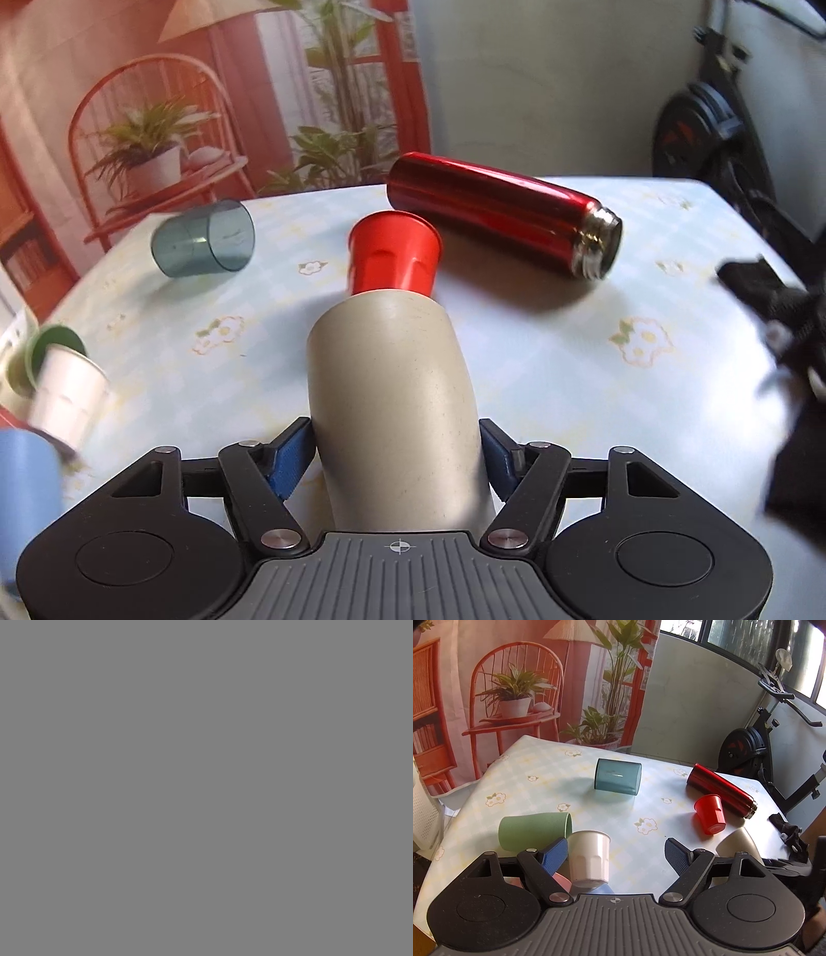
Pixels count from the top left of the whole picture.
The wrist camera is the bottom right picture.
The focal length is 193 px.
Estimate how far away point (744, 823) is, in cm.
41.1
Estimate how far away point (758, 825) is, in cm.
41.5
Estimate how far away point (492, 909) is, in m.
0.046
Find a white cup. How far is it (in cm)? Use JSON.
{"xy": [589, 856], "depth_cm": 23.2}
